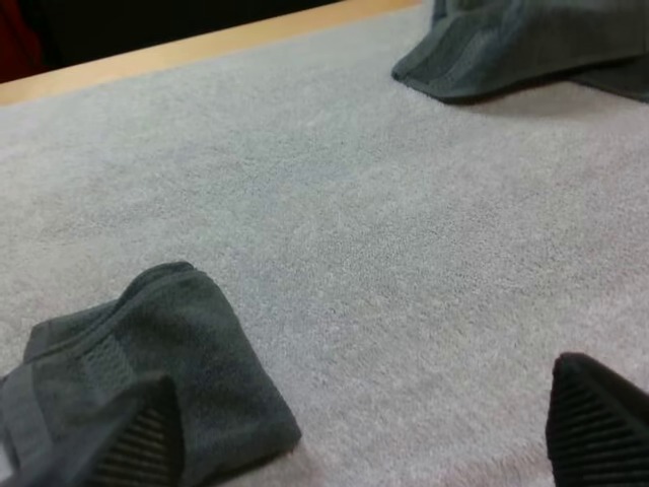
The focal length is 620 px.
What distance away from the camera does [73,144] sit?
1.865ft

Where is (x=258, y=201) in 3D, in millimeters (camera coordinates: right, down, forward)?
(-64, -43, 493)

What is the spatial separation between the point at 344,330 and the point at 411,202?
12.9 centimetres

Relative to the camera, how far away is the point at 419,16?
26.58 inches

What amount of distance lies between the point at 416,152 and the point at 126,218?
242 mm

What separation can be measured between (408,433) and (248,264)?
0.563 ft

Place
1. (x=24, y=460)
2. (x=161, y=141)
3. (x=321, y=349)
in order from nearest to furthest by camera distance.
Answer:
1. (x=24, y=460)
2. (x=321, y=349)
3. (x=161, y=141)

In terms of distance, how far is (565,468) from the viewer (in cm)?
9.5

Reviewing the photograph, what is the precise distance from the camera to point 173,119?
583 mm

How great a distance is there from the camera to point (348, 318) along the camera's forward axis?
1.329ft

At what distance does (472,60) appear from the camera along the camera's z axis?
0.56 metres

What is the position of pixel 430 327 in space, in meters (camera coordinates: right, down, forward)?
(0.059, 0.046, 0.394)

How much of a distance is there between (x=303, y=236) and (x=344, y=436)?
0.538 ft

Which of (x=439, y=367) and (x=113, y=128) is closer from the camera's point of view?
(x=439, y=367)

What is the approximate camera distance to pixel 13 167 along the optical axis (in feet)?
1.81

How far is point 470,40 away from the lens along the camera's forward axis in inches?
22.65

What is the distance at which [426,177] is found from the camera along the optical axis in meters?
0.49

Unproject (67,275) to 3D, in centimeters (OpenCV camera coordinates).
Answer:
(-19.8, 1.5, 45.5)

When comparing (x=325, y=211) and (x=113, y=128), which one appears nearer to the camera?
(x=325, y=211)

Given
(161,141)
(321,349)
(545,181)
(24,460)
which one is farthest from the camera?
(161,141)

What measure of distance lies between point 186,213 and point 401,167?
17.7cm

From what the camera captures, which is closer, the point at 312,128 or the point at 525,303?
the point at 525,303

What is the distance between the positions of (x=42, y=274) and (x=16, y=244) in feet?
0.15
